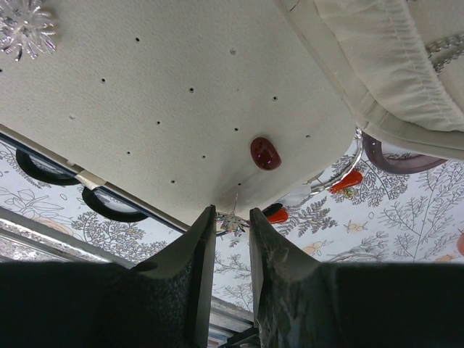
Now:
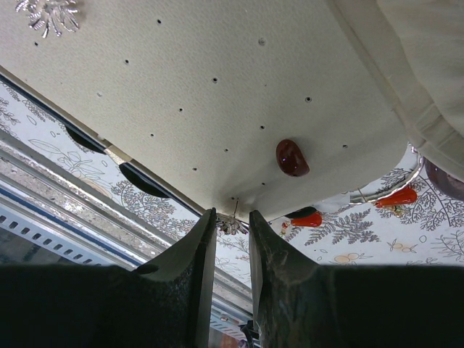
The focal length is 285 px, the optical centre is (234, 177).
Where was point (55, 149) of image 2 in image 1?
[2, 190]
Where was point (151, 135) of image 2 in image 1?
[128, 152]
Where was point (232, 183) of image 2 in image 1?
[211, 187]
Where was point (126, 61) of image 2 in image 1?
[103, 80]
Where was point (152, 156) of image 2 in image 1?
[130, 174]
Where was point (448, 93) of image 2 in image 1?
[380, 80]
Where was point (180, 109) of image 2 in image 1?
[158, 122]
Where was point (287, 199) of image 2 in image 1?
[262, 195]
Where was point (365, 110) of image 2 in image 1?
[321, 102]
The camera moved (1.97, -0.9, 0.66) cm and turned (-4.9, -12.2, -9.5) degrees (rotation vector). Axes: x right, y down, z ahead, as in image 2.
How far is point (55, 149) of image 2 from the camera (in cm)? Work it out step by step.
Match in image 1: (2, 190)
Lens distortion: small
Corrected for the turn = (2, 190) rotated by (4.9, 12.2, 9.5) degrees = (91, 136)
Parallax in x = 91 - 55 = 36 px
Pixels from centre = 91 - 234 = -143 px
Depth = (focal length · move right - pixels from centre · move ahead) / parallax = (285 · 1.97 - (-143) · 0.66) / 36 = (561.45 - (-94.38)) / 36 = 655.83 / 36 = 18.2 cm
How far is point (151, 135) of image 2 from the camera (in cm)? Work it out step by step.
Match in image 1: (128, 152)
Lens distortion: small
Corrected for the turn = (128, 152) rotated by (4.9, 12.2, 9.5) degrees = (199, 117)
Parallax in x = 199 - 151 = 48 px
Pixels from centre = 199 - 234 = -35 px
Depth = (focal length · move right - pixels from centre · move ahead) / parallax = (285 · 1.97 - (-35) · 0.66) / 48 = (561.45 - (-23.1)) / 48 = 584.55 / 48 = 12.2 cm
